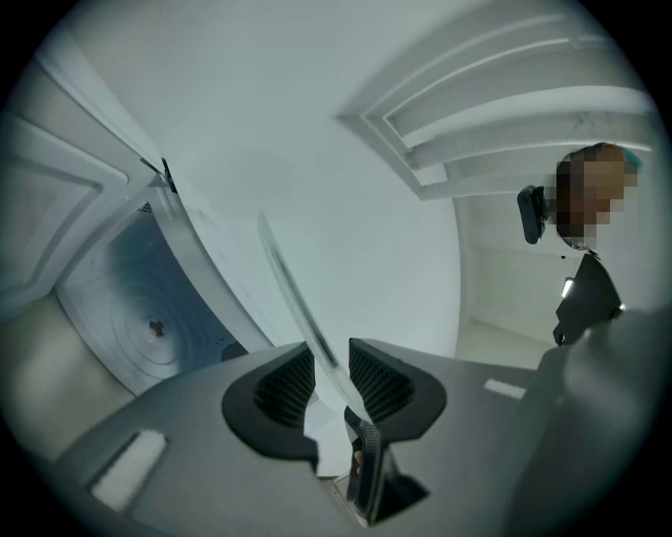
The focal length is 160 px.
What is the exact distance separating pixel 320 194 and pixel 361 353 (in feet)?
1.932

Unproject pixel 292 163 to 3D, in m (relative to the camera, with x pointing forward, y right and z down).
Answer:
(0.502, -0.152, -0.377)

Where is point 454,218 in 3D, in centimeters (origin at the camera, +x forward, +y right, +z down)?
(121.0, 108.2, -44.5)

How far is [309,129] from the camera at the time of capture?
507 millimetres

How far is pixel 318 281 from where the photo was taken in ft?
2.008

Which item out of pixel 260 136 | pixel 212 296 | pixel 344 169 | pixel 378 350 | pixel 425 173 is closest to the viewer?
pixel 378 350

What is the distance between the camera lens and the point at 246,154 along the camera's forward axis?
0.421m

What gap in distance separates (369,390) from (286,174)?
61.1cm

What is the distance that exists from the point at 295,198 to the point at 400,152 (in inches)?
28.24

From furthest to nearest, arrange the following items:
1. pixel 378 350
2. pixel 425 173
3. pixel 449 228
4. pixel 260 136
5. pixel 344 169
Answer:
pixel 449 228
pixel 425 173
pixel 344 169
pixel 260 136
pixel 378 350

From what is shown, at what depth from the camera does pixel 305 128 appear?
49.8 centimetres

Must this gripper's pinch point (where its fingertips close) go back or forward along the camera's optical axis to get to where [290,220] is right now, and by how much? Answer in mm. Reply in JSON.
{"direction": "forward", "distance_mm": 421}

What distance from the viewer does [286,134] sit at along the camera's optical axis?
1.541ft

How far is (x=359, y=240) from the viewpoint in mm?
689

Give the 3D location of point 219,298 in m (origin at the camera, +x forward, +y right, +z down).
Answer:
(0.148, -0.123, 0.033)

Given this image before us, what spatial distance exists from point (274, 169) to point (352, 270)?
0.497 meters

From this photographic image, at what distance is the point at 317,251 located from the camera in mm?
596

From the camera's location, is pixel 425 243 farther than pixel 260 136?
Yes

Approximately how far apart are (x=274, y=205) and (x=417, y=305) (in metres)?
1.040

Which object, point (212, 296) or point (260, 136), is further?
point (260, 136)

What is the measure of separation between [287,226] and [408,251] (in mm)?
699

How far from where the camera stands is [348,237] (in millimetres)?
656

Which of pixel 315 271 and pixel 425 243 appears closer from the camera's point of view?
pixel 315 271

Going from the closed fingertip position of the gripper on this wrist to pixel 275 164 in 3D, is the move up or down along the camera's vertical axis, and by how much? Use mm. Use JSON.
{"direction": "up", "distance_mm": 412}

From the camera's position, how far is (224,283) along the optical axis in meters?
0.147

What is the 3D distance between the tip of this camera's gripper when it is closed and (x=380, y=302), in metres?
0.746

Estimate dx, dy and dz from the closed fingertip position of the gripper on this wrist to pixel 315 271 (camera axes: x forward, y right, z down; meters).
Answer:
(0.491, -0.082, -0.039)
